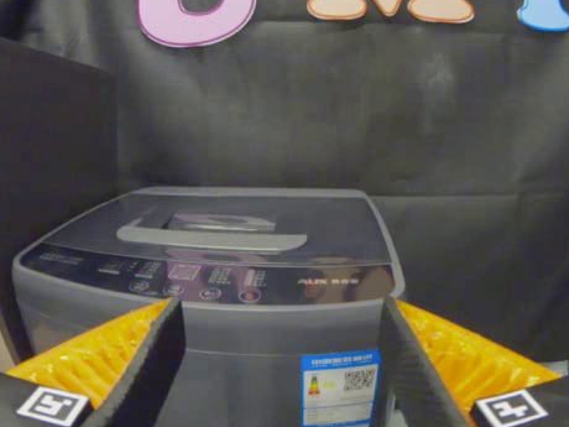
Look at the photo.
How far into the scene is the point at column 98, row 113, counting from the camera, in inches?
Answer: 21.0 inches
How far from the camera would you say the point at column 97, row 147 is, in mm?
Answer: 546 millimetres
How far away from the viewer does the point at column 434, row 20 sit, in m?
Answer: 0.645 metres
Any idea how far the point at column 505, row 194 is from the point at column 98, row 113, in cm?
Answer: 75.1 centimetres
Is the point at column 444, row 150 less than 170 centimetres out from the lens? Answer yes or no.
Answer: yes
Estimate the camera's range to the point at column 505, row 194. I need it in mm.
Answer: 727 millimetres
